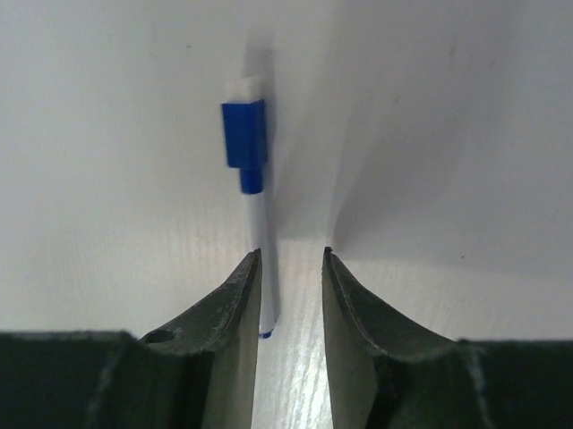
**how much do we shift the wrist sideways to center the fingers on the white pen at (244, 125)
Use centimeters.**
1.6 cm to the left

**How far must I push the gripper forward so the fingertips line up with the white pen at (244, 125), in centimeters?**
roughly 2.7 cm

